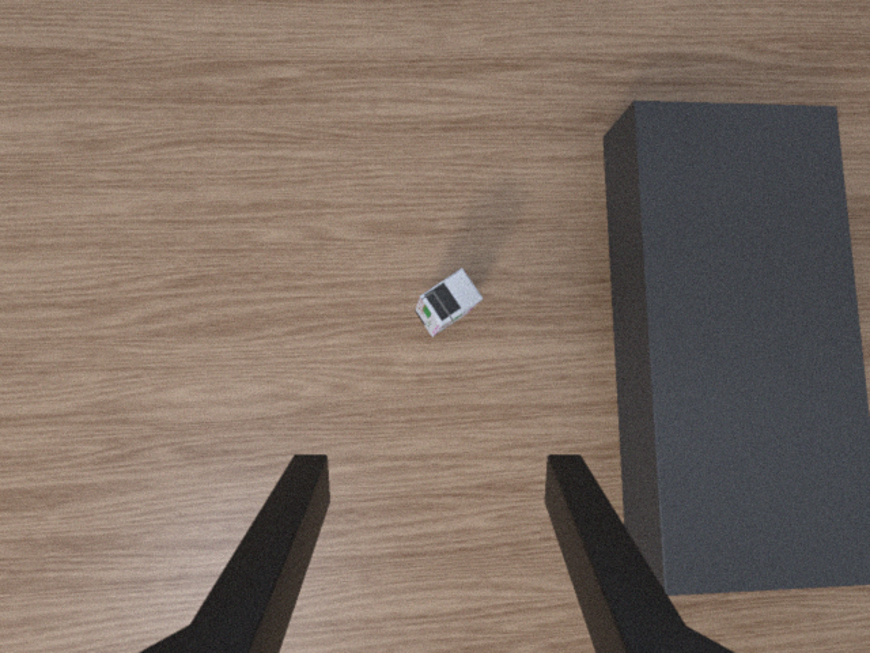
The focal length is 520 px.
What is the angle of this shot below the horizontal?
about 82°
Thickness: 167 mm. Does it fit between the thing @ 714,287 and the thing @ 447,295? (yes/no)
no
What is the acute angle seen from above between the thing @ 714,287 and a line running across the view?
about 89°
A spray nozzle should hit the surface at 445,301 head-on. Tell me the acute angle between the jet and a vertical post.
about 0°
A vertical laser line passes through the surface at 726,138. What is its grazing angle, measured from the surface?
about 90°
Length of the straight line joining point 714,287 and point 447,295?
about 139 mm
